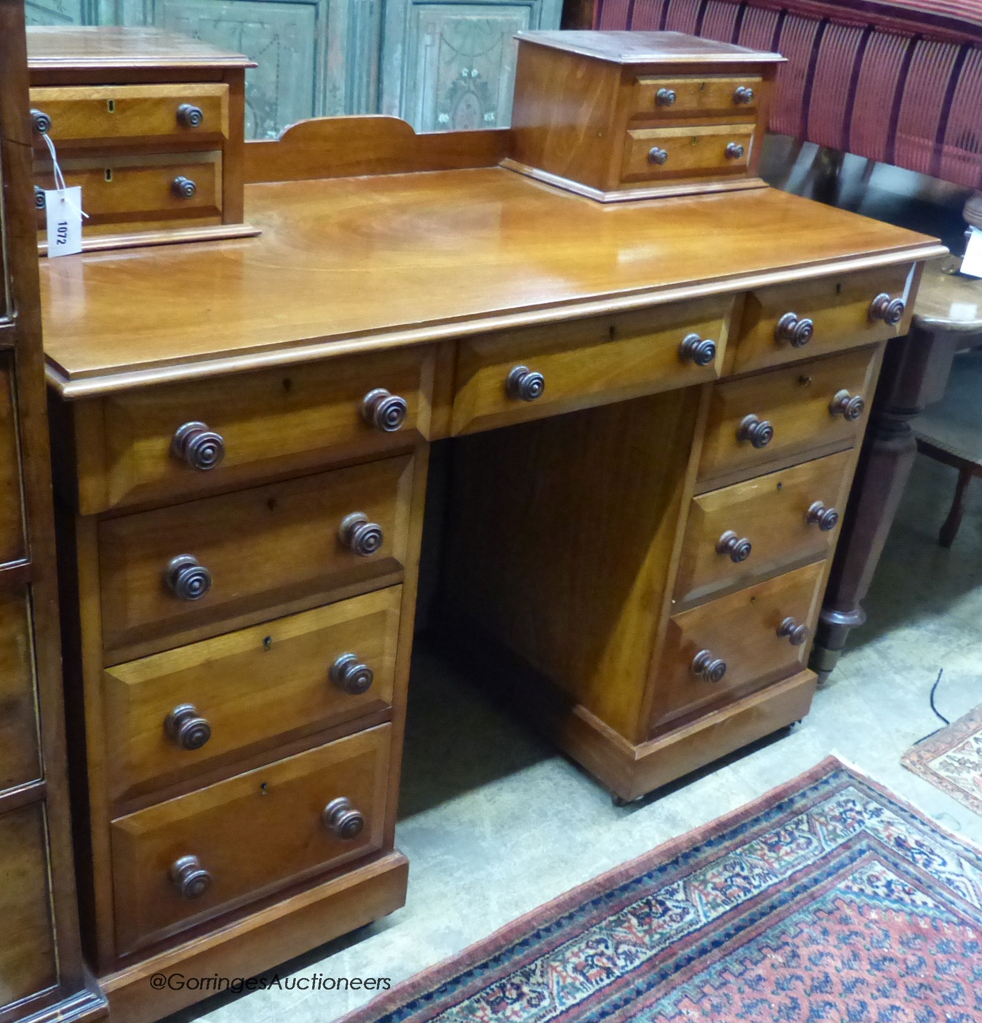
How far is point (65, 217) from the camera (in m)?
1.28
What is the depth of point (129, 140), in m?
1.33
